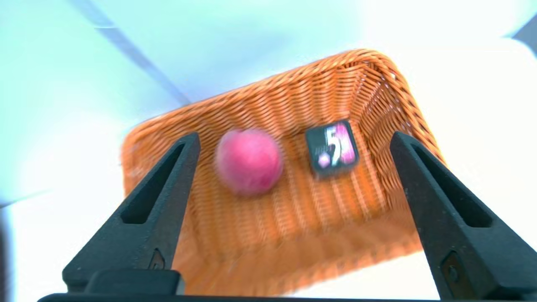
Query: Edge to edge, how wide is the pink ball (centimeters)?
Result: 6.9 cm
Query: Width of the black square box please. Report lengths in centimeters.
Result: 4.3 cm
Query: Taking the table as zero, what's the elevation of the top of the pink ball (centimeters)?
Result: 8.2 cm
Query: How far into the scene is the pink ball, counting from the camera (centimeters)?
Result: 27.4 cm
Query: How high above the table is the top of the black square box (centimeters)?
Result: 9.8 cm
